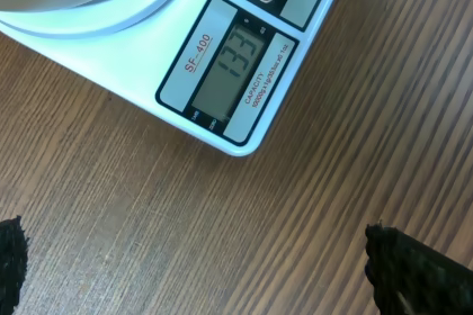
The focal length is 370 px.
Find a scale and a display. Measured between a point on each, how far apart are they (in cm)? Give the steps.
Scale: pixel (193, 39), depth ≈ 19.8 cm
Display: pixel (234, 62), depth ≈ 20.0 cm
Difference across the image ≈ 2.6 cm
Depth difference = 20.0 − 19.8 = 0.2 cm
Distance = √(difference across the image² + depth difference²) = √(2.6² + 0.2²) = 2.6 cm
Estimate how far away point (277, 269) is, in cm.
21.0
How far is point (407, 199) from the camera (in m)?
0.21
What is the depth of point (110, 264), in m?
0.21
